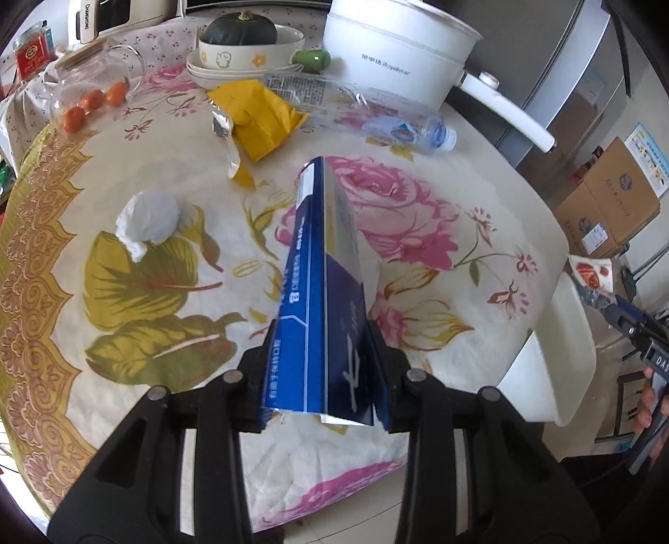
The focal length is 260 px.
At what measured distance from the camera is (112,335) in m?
0.12

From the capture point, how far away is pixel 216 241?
172 mm

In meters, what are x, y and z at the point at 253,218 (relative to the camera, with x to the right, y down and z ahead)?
(-0.053, -0.034, 0.187)

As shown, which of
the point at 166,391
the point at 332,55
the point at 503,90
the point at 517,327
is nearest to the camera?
the point at 166,391

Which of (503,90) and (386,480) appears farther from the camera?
(503,90)

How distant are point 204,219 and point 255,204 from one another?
0.04 metres

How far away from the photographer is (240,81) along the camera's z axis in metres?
0.19

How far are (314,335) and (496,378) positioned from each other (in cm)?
18.1

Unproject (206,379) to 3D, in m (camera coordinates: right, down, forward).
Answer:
(-0.068, 0.068, 0.128)

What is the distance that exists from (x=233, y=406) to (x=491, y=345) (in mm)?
196

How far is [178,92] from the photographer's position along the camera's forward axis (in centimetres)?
26.4

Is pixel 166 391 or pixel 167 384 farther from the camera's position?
pixel 167 384

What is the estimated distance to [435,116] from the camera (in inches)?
9.33

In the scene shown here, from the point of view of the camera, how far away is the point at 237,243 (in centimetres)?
17.5

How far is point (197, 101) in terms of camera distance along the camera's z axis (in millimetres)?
257

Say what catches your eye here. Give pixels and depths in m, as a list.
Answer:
- yellow wrapper (259,117): 0.202 m
- blue carton (322,288): 0.083 m
- crumpled tissue (146,218): 0.139 m
- empty bottle (376,112): 0.233 m

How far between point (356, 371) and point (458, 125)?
1.502 feet

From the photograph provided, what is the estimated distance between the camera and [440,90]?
28.0cm
